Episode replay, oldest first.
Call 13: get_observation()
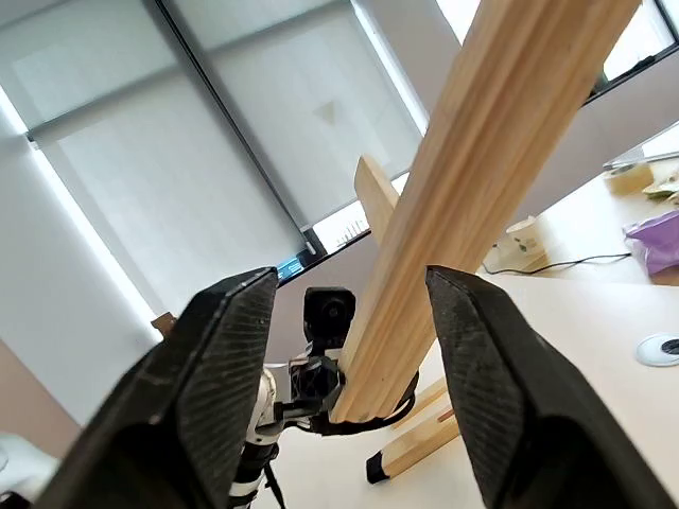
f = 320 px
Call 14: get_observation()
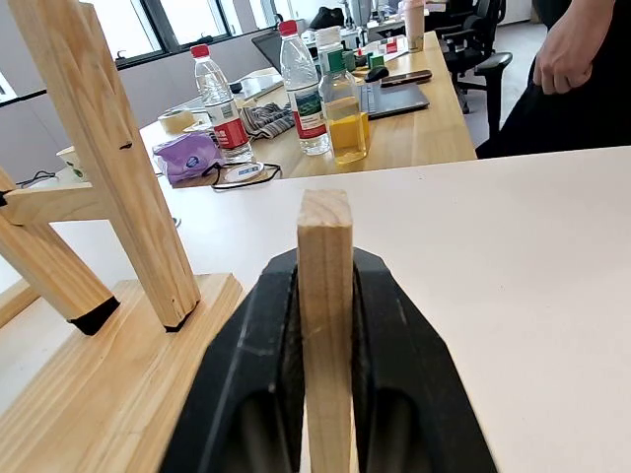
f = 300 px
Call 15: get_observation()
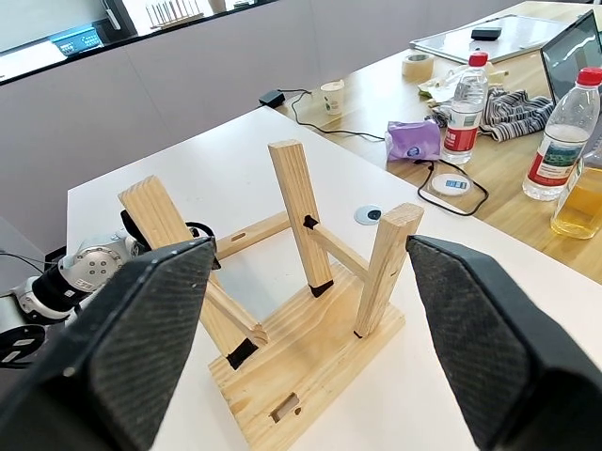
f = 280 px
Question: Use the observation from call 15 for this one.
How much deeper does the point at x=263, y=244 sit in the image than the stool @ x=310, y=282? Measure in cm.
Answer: 15.5

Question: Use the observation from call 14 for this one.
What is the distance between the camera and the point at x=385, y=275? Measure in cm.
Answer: 7.5

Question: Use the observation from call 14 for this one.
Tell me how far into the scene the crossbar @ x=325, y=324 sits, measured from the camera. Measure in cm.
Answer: 7.6

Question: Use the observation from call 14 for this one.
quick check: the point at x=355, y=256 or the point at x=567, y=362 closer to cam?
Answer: point at x=355, y=256

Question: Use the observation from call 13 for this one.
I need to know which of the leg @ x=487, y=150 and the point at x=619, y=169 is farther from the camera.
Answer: point at x=619, y=169

